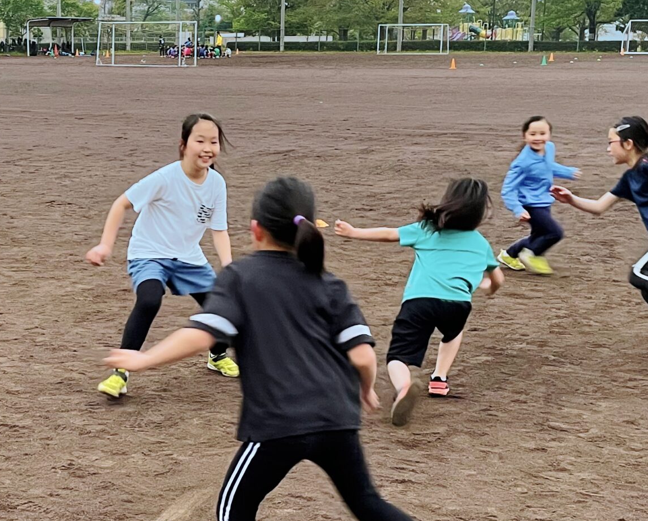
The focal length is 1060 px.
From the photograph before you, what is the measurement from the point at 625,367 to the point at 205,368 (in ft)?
8.40

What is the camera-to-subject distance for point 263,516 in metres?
4.31

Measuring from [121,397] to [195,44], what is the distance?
47.9 meters

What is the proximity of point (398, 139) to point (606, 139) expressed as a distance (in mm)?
3553

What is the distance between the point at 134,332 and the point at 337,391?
102 inches

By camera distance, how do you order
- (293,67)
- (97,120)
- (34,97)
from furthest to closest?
(293,67) > (34,97) > (97,120)

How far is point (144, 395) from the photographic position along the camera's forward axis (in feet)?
19.2

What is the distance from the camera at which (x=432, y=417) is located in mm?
5594

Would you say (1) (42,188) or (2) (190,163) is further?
(1) (42,188)

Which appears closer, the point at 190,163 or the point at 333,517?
the point at 333,517

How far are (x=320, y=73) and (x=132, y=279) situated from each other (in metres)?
38.4

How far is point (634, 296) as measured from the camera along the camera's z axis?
8.33 metres

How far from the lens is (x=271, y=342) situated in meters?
3.20

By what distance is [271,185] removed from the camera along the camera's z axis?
3263mm

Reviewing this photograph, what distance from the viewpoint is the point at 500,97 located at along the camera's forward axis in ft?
92.8

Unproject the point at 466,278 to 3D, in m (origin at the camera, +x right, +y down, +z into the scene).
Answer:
(0.72, 0.09, 5.37)

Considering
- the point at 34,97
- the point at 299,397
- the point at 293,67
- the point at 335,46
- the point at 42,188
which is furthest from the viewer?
the point at 335,46

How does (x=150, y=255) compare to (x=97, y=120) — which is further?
(x=97, y=120)

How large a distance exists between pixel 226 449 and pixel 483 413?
1451mm

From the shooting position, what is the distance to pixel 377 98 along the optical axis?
92.2ft

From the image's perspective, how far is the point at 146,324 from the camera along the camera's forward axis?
5623 mm

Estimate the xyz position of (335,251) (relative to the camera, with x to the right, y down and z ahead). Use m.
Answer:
(0.10, -0.08, 9.70)

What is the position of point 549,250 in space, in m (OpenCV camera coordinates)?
(2.12, -0.09, 10.05)
